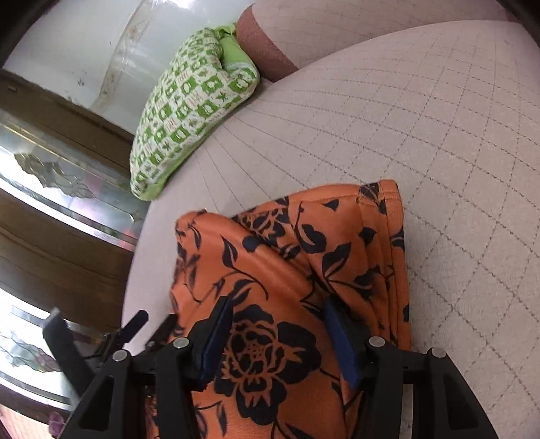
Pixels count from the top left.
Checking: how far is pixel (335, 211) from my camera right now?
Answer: 0.122 m.
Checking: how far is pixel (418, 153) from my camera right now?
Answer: 0.152 m.
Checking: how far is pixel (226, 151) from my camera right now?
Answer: 0.419 m.
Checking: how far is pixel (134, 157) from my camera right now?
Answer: 0.565 m.
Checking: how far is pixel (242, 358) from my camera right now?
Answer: 0.116 m.
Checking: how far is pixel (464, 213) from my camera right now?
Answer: 0.108 m.
